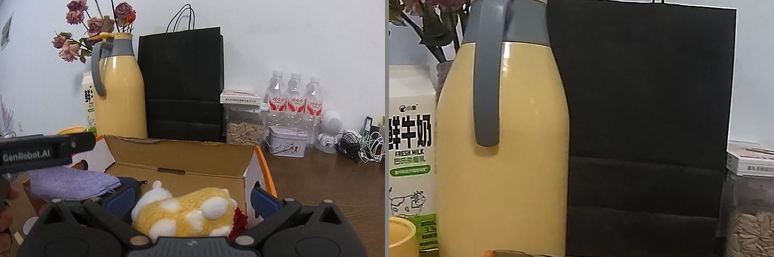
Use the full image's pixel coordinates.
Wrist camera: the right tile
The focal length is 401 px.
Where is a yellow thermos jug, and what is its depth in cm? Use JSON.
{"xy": [503, 152], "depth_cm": 34.3}
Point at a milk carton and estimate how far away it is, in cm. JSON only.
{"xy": [407, 152], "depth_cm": 43.8}
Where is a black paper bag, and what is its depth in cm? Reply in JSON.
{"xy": [648, 131], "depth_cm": 48.3}
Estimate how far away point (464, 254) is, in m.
0.366
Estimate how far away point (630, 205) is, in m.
0.501
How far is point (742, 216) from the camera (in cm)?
48.9
